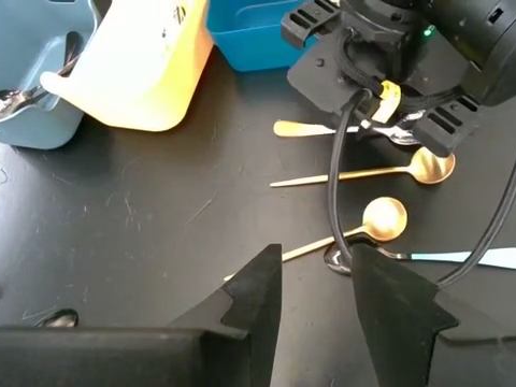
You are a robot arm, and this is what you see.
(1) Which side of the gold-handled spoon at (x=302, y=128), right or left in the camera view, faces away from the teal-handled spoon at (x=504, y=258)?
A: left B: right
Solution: A
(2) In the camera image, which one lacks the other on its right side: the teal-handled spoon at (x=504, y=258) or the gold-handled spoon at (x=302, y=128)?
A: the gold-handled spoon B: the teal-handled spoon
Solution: B
